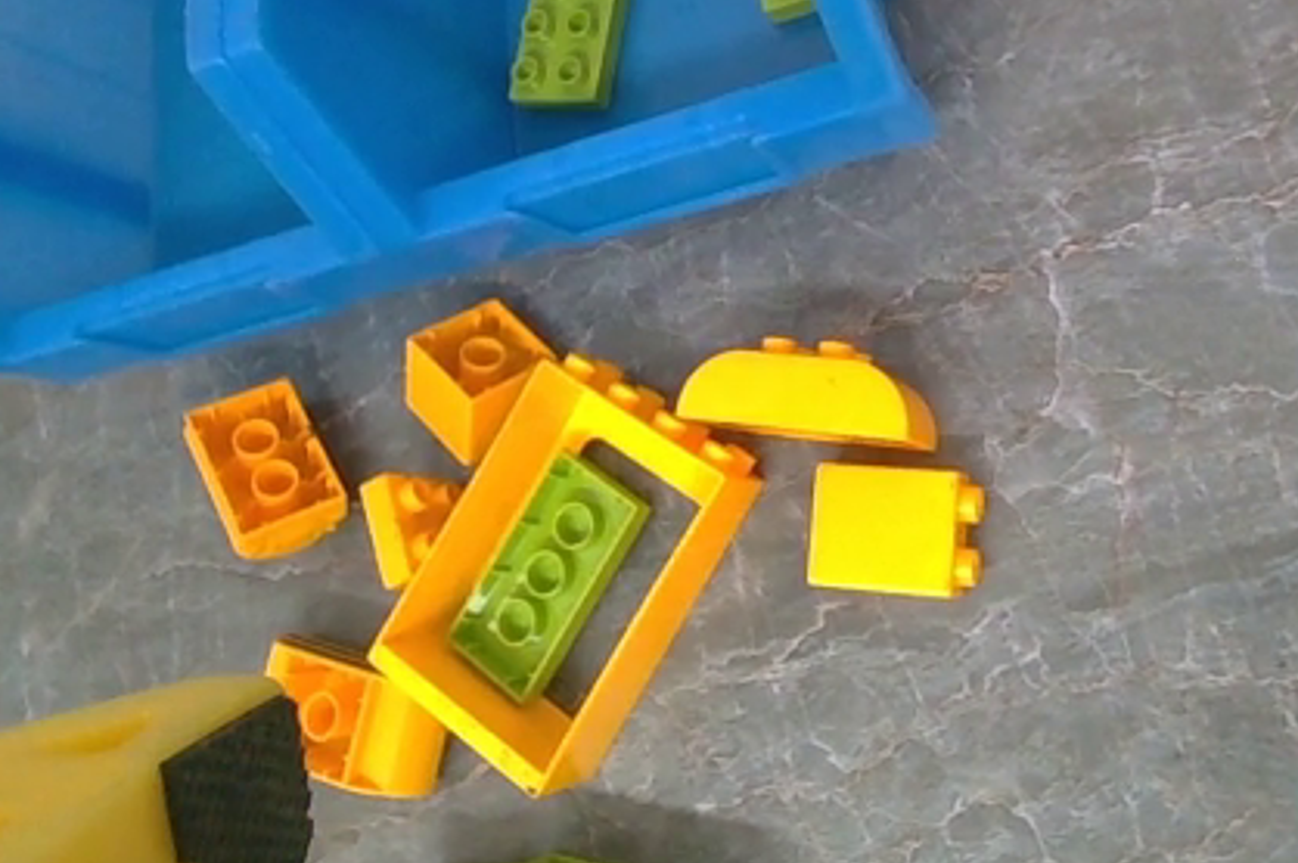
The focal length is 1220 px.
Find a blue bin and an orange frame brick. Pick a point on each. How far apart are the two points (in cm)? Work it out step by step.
Blue bin: pixel (163, 116), depth ≈ 44.7 cm
Orange frame brick: pixel (579, 402), depth ≈ 34.0 cm
Gap across the image ≈ 20.1 cm
Depth gap = 44.7 - 34.0 = 10.7 cm
Total distance = √(gap across the image² + depth gap²) = √(20.1² + 10.7²) = 22.8 cm
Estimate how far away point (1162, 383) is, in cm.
31.3
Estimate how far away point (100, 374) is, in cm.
39.8
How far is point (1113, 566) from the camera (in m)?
0.307
